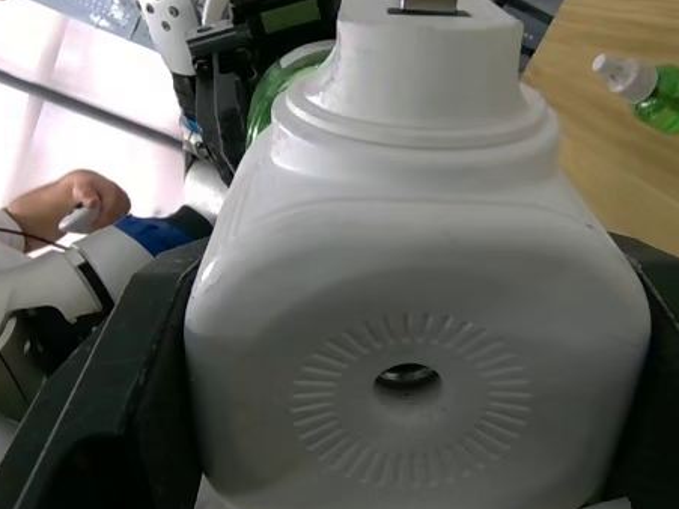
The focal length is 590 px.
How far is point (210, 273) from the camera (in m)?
0.07
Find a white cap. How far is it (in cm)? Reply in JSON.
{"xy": [631, 79], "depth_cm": 41.7}
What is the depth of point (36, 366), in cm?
29.9
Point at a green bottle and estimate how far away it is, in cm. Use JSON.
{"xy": [667, 98], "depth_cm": 41.7}
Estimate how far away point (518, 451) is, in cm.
7.4
